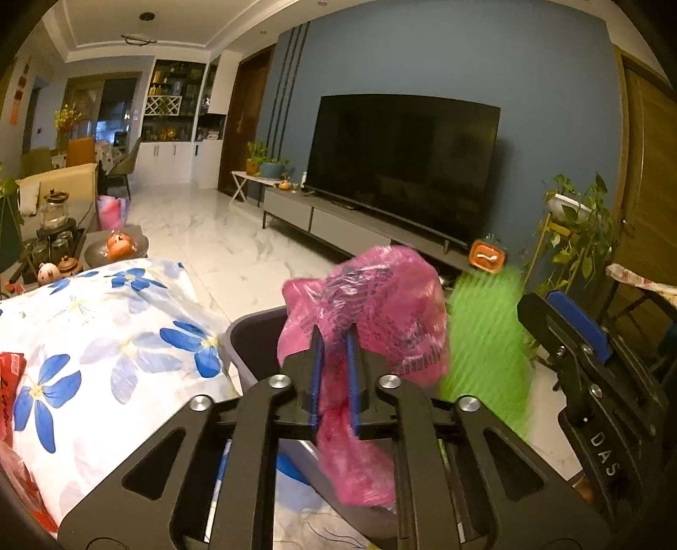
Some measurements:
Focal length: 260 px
Relative to the camera, the dark grey plastic bin at column 254, row 339 sits at a depth of 0.22 m.
Measured from the camera, the closer of the spot at pixel column 301, row 141 and the crumpled pink plastic bag at column 372, row 305 is the crumpled pink plastic bag at column 372, row 305.
The camera sees the spot at pixel column 237, row 254 at a depth of 1.72 m.
In this image, the depth of the spot at pixel column 457, row 185 is roughly 1.26 m.
The vector from the dark grey plastic bin at column 254, row 339 to the crumpled pink plastic bag at column 372, row 305 has a length of 0.15 m.
